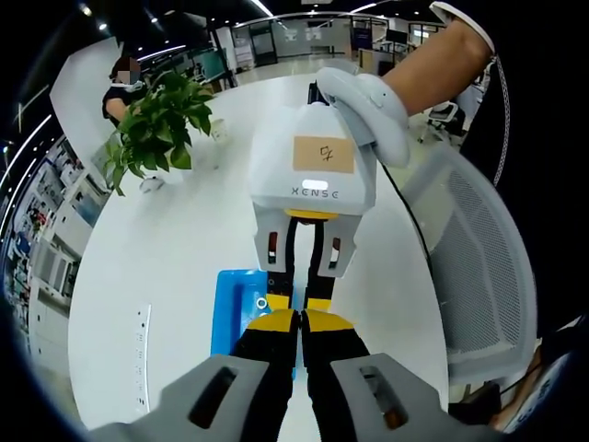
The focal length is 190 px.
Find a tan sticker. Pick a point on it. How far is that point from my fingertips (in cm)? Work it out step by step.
Where the fingertips would meet: at (304, 312), depth: about 11.6 cm
Tan sticker: at (324, 154), depth: about 8.0 cm
Ahead = object depth - fingertip depth = 8.0 - 11.6 = -3.6 cm
Right of the fingertips: about 0.8 cm
Down from the fingertips: about -8.8 cm
Straight-line distance = sqrt(ahead^2 + right^2 + down^2) = sqrt((-3.6)^2 + 0.8^2 + (-8.8)^2) = 9.5 cm
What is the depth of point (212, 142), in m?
0.67
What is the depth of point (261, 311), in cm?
29.3
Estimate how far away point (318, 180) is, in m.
0.08
